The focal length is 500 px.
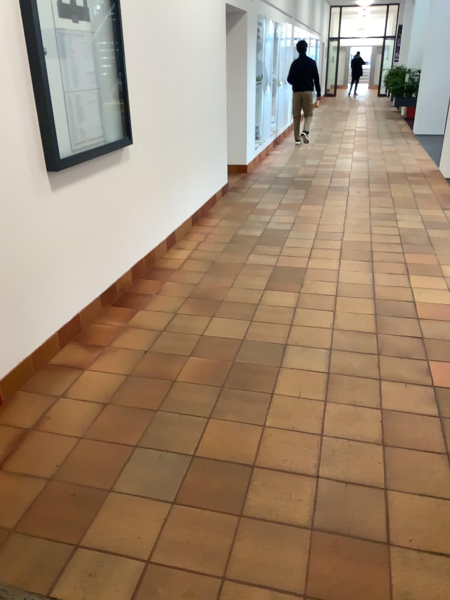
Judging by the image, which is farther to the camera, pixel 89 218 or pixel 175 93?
pixel 175 93

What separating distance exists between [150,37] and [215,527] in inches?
135

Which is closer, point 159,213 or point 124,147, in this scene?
point 124,147

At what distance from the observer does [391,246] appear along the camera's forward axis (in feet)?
14.2

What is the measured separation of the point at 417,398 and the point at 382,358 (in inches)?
14.3

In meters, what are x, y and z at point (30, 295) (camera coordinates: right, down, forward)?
(-0.98, 0.01, 2.53)

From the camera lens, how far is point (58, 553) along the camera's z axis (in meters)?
1.63

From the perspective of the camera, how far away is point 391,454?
6.65ft

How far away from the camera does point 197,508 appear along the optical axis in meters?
1.79

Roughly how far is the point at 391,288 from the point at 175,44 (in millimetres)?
2728

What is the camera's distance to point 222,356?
2756 millimetres

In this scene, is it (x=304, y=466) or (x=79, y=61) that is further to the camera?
(x=79, y=61)

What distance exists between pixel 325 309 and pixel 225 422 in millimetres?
1307

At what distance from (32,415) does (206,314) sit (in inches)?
50.6

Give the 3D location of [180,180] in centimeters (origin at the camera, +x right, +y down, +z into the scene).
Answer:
(-41, -106, 468)

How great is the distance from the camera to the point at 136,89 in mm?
3531

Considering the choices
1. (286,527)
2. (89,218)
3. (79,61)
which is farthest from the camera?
(89,218)

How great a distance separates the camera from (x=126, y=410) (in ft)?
7.64

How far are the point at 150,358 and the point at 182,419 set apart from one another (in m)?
0.57

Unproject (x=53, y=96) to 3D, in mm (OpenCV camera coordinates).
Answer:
(-864, -1002, 2527)

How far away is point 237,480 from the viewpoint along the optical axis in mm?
1910

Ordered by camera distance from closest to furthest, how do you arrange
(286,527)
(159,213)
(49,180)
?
(286,527)
(49,180)
(159,213)

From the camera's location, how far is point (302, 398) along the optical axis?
2.39 metres
